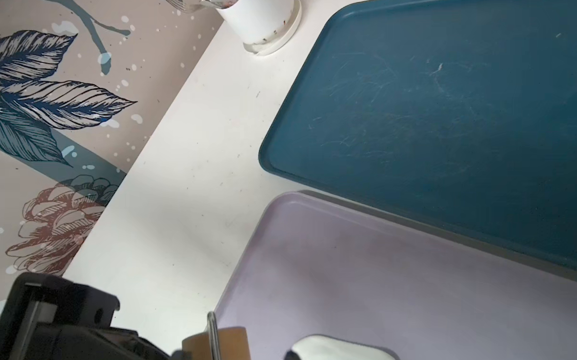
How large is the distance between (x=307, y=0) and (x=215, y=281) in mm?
471

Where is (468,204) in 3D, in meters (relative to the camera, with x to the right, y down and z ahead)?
(0.151, 0.020, 0.307)

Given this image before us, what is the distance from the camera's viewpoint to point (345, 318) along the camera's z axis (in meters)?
0.31

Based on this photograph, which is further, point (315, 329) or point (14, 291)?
point (315, 329)

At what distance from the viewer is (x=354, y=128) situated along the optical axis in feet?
1.31

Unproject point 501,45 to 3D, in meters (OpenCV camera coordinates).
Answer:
(0.206, -0.125, 0.361)

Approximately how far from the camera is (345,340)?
0.982 feet

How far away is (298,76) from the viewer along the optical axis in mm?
477

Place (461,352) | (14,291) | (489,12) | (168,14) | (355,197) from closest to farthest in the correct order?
(14,291) < (461,352) < (355,197) < (489,12) < (168,14)

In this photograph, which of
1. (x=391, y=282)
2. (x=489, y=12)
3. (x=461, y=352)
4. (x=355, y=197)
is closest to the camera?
(x=461, y=352)

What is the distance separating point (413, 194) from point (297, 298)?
149mm

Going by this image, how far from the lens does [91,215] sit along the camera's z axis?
0.67 m

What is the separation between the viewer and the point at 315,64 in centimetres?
48.3

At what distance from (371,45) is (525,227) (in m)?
0.27

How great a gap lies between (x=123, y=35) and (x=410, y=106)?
0.57 meters

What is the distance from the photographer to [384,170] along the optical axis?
35.6 cm

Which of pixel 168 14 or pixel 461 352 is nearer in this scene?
pixel 461 352

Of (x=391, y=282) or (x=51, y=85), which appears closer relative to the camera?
(x=391, y=282)

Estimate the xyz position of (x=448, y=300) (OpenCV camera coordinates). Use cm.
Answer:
(12.4, 9.0, 28.2)

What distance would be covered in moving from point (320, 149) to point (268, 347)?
8.63 inches

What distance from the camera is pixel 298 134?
1.436ft

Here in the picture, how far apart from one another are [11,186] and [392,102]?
674 mm

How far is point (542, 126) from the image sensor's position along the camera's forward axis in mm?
310
